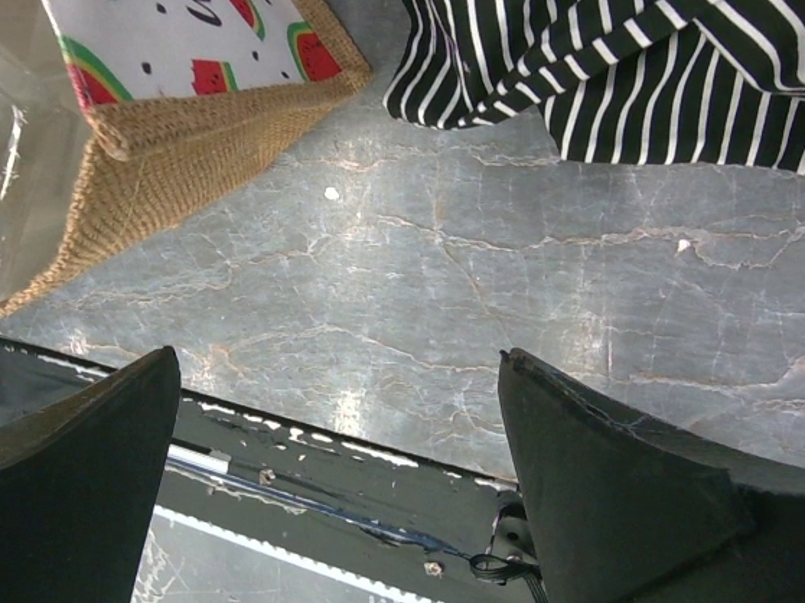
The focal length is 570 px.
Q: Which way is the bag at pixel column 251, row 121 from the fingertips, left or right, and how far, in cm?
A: Left by 2.7 centimetres.
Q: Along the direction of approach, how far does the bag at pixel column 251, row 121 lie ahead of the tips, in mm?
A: ~75 millimetres.
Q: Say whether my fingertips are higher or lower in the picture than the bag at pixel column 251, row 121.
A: Lower.
